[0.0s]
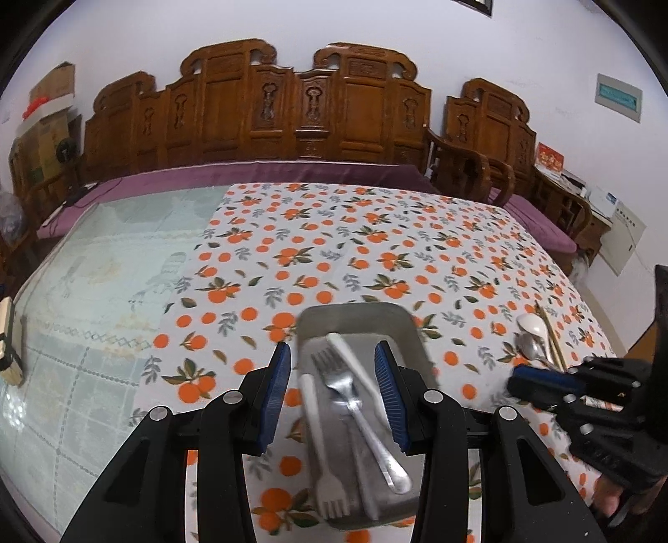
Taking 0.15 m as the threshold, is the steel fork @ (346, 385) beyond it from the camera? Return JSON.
{"value": true}
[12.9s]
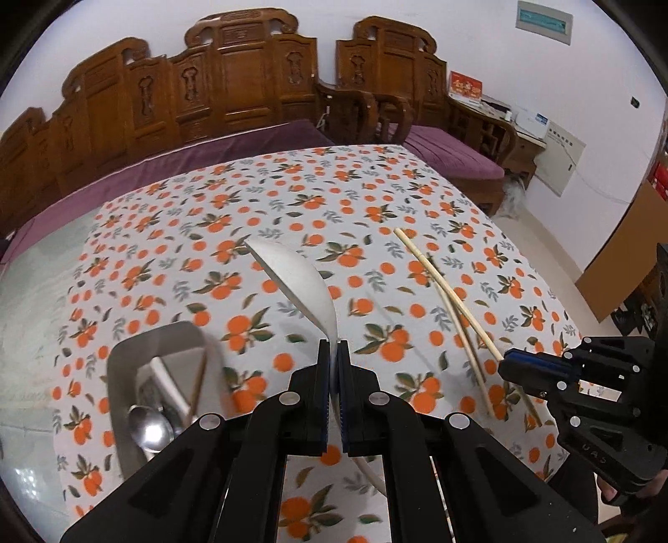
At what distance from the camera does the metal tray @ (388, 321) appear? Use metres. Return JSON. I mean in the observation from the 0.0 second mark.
{"value_m": 0.283}
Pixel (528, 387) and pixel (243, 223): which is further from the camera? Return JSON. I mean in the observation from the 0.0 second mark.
{"value": "pixel (243, 223)"}
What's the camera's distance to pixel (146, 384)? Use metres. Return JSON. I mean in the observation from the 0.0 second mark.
{"value_m": 0.216}
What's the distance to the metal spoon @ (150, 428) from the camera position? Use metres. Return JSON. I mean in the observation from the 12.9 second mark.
{"value_m": 0.163}
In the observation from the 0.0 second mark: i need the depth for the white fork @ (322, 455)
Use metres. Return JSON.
{"value_m": 0.195}
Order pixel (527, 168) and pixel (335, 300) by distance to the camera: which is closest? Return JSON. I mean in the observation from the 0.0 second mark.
{"value": "pixel (335, 300)"}
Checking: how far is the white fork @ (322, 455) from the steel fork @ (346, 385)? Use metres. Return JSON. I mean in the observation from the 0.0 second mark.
{"value_m": 0.078}
